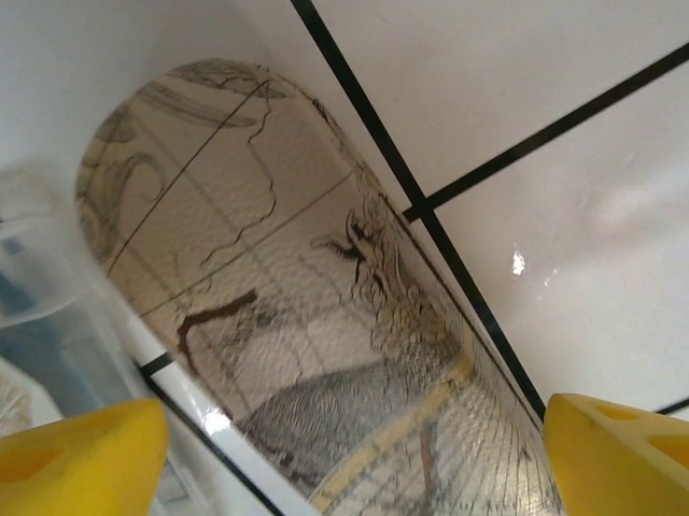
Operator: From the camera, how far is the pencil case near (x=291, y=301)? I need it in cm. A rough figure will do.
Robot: It's roughly 8 centimetres from the lens.
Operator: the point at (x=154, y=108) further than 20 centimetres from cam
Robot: Nope.
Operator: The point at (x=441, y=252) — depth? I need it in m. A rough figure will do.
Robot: Estimated at 0.11 metres.
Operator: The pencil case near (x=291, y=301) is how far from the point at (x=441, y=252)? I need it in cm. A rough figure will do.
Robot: Just about 5 centimetres.
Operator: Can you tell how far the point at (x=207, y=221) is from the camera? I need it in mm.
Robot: The point at (x=207, y=221) sits about 79 millimetres away.
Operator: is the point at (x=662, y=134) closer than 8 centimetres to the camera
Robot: Nope.
